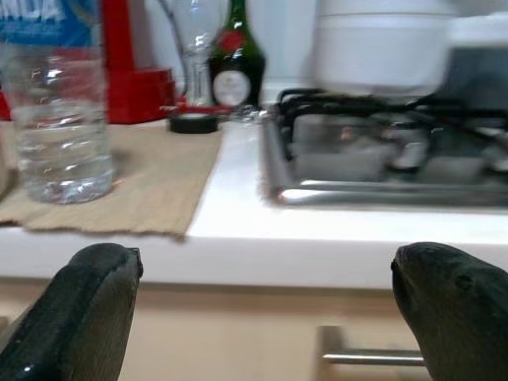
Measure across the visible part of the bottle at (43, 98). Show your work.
Real size ≈ 6.1 cm
Endpoints: (7, 102), (104, 93)
Size in the image = √((104 − 7)² + (102 − 93)²) = 97 px
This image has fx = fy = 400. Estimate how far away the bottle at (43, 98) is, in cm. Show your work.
Depth = focal length × real size ÷ size in the image = 400 × 6.1 ÷ 97 = 25.2 cm
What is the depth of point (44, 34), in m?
0.229
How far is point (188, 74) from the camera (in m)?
0.653
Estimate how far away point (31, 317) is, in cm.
6.5
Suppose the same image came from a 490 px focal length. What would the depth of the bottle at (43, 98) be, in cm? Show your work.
Depth = focal length × real size ÷ size in the image = 490 × 6.1 ÷ 97 = 30.8 cm
